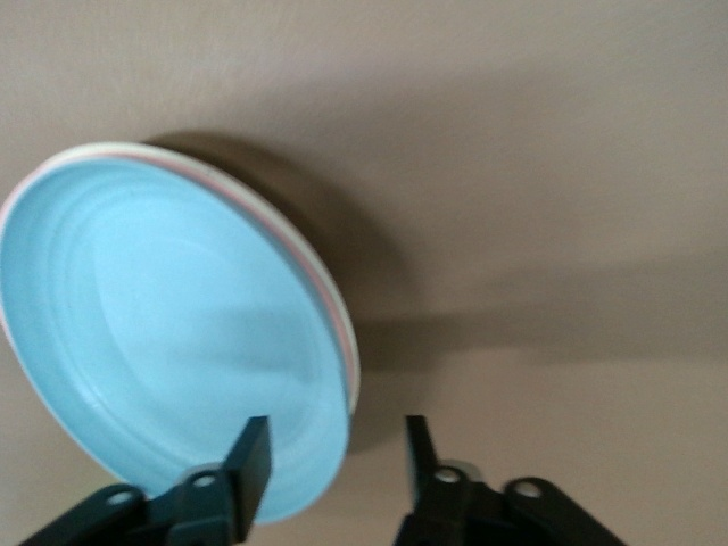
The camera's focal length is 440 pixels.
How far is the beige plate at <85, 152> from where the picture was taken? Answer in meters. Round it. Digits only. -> 0.16
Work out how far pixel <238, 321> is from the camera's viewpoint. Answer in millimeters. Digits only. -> 204
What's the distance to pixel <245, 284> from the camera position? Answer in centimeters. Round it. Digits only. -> 19
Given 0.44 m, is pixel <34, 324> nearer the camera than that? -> yes
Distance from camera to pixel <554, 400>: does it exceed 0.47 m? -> no
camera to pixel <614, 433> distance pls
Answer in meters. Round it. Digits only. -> 0.21
